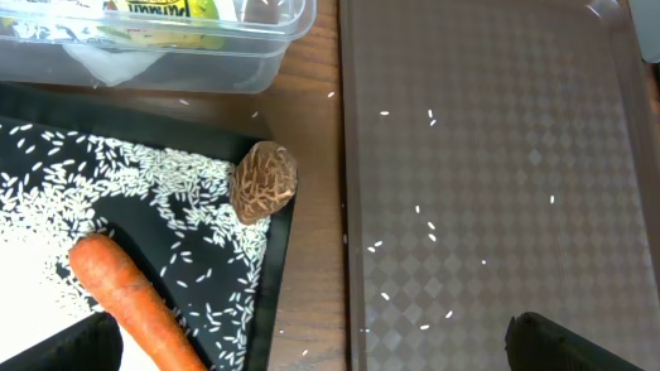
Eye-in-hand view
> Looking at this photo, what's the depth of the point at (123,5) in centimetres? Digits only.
26.2
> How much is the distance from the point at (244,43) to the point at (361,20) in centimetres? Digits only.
15.1
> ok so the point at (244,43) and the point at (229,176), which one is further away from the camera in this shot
point at (229,176)
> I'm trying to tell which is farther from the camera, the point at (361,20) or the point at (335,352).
point at (361,20)
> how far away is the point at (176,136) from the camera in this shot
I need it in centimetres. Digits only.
27.2
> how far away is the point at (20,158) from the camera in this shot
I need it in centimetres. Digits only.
25.3
